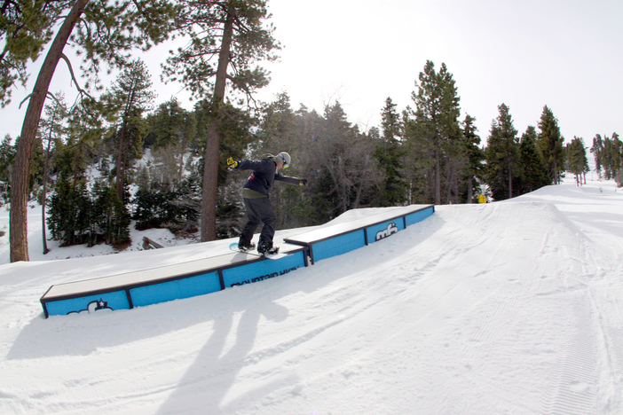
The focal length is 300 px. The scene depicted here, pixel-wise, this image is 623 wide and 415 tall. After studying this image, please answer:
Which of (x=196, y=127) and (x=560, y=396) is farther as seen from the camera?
(x=196, y=127)

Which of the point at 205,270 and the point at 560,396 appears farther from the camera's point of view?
the point at 205,270

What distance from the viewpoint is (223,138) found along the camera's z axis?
43.8 feet

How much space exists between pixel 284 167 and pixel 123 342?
3076mm

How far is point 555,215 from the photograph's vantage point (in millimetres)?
6750

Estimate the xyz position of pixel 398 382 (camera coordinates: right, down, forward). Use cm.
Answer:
(63, 128, 218)

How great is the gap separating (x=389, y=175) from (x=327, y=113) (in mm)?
6652

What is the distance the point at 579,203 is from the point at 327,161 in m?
14.9

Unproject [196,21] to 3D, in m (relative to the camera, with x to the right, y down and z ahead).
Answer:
(-4.86, -7.87, 12.62)

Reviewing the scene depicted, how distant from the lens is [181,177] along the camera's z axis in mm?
35031

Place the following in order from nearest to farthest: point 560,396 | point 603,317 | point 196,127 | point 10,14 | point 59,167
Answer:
point 560,396, point 603,317, point 10,14, point 196,127, point 59,167

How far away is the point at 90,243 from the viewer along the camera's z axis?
24328mm

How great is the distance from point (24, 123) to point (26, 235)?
3.03m

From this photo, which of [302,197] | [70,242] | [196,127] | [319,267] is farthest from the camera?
[70,242]

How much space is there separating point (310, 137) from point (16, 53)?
1563 cm

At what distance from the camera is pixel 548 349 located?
244 cm

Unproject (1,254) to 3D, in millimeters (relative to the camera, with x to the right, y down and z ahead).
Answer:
(-23503, 3598, 22609)

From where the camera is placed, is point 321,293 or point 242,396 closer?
point 242,396

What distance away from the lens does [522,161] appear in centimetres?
4050

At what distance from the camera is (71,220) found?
2412 centimetres

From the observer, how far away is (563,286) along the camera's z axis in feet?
11.8

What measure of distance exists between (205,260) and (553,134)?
54.6 meters

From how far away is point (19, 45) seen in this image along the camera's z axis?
24.0ft
